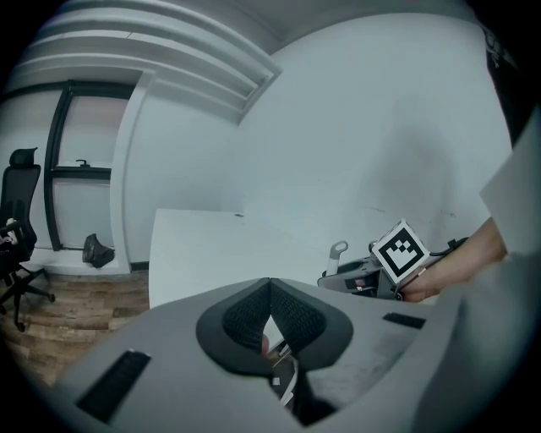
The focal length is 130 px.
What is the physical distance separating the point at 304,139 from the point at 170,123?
44.26 inches

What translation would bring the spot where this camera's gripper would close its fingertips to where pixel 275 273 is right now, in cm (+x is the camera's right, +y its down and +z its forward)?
(0.7, 10.9, 23.4)

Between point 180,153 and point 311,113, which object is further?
point 180,153

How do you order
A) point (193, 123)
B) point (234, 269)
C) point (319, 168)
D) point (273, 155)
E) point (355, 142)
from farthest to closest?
point (193, 123) → point (273, 155) → point (319, 168) → point (355, 142) → point (234, 269)

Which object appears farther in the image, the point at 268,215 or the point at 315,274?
the point at 268,215

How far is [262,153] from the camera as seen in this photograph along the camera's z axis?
2.883ft

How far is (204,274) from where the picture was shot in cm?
26.9

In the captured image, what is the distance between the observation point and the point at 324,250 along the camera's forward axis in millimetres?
549

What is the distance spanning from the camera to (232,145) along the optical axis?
4.039ft

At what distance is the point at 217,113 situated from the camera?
1016mm

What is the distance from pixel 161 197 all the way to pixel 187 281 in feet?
3.654

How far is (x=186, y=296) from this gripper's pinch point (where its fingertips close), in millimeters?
212

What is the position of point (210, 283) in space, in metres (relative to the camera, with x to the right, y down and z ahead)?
(-0.131, 0.148, 0.247)

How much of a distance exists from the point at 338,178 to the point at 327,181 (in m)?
0.052

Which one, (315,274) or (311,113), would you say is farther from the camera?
(311,113)

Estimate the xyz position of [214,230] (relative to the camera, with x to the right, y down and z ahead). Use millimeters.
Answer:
(-251, 63, 540)

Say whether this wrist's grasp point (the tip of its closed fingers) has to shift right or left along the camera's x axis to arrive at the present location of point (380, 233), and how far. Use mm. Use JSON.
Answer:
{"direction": "right", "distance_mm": 400}

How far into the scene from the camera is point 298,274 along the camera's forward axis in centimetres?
36.0

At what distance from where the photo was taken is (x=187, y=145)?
95.4 cm

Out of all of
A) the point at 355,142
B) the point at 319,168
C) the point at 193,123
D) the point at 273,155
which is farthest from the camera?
the point at 193,123

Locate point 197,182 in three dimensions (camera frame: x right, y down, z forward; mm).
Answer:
(-714, -332, 1125)

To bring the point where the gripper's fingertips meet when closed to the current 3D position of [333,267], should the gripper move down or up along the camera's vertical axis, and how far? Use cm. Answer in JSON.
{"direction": "down", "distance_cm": 5.2}

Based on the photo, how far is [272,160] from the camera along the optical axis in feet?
2.630

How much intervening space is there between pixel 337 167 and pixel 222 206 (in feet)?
3.735

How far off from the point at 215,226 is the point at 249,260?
307mm

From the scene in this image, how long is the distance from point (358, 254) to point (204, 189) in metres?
1.339

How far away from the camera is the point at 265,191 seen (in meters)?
0.843
